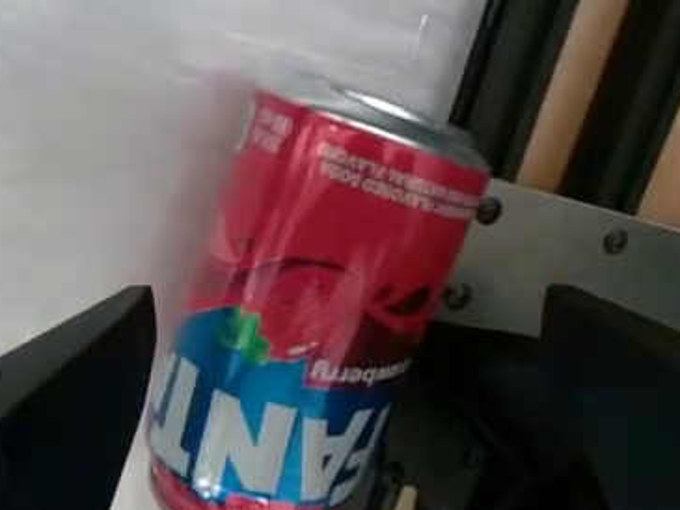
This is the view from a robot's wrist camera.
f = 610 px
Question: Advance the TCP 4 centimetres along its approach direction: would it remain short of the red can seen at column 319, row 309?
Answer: No

